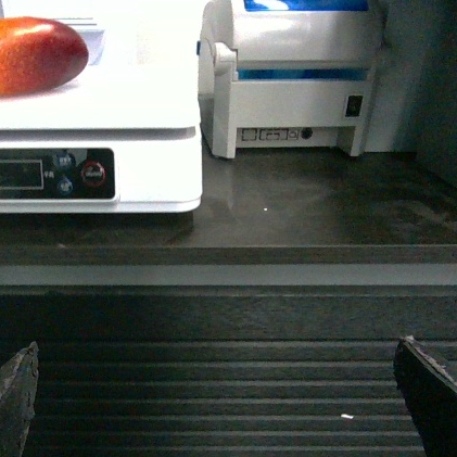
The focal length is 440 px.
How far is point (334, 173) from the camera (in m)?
0.46
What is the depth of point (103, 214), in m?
0.36
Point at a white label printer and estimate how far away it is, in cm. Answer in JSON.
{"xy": [300, 68], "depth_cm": 44.7}
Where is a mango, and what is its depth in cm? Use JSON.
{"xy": [14, 55], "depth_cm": 33.8}
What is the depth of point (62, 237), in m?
0.33
